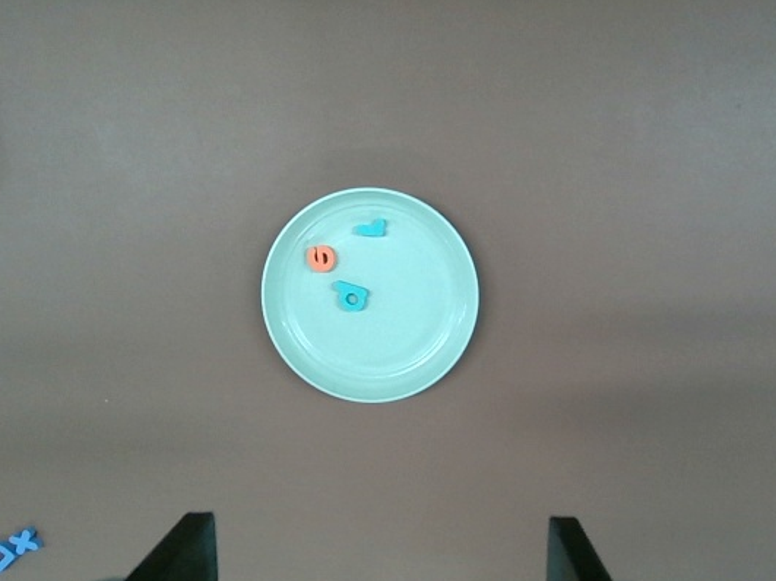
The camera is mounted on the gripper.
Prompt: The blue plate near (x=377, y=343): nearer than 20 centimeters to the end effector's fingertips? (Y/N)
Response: N.

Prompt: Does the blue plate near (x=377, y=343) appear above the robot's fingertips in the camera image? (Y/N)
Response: Y.

